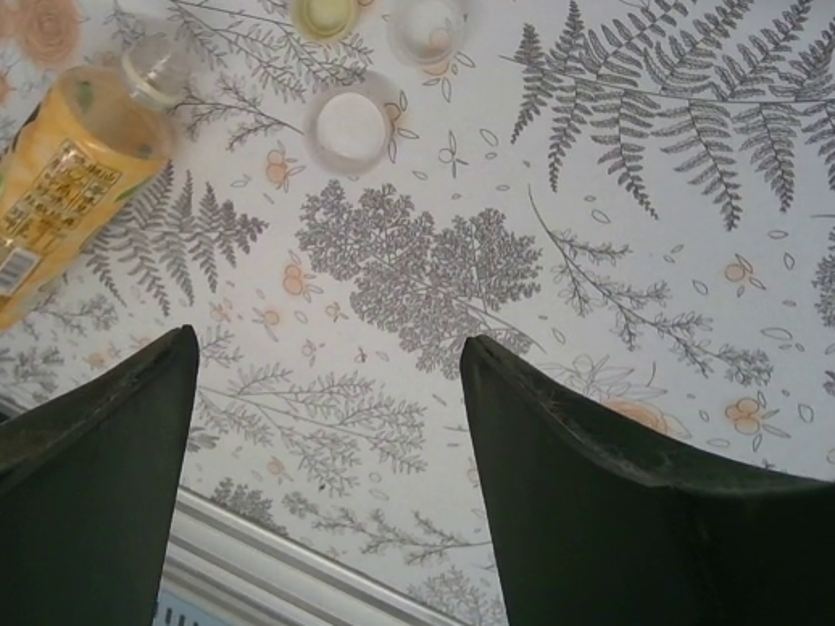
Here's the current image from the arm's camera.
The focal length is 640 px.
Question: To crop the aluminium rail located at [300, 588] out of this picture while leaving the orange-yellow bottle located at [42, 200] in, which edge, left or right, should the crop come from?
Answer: right

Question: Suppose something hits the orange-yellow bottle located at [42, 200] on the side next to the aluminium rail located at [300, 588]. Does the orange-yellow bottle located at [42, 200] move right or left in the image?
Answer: left

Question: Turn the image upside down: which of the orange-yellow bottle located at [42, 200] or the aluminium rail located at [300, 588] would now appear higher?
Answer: the aluminium rail

